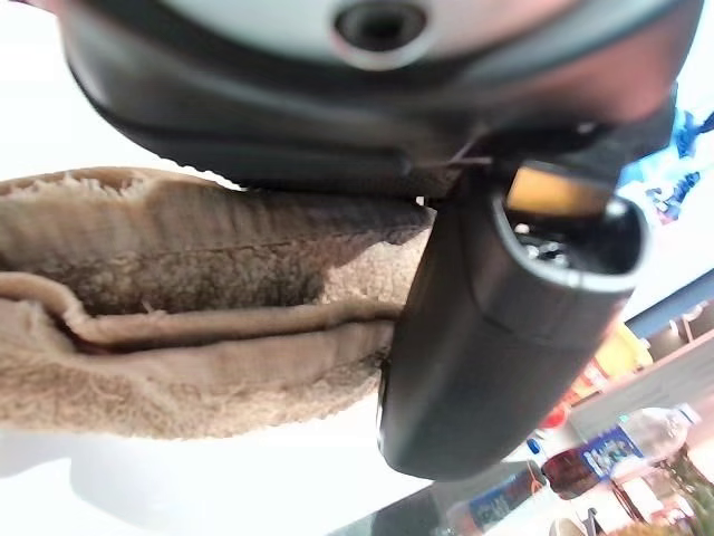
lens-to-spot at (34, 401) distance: 8 cm
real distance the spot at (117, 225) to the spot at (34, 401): 5 cm
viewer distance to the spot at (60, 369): 8 cm
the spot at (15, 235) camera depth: 7 cm
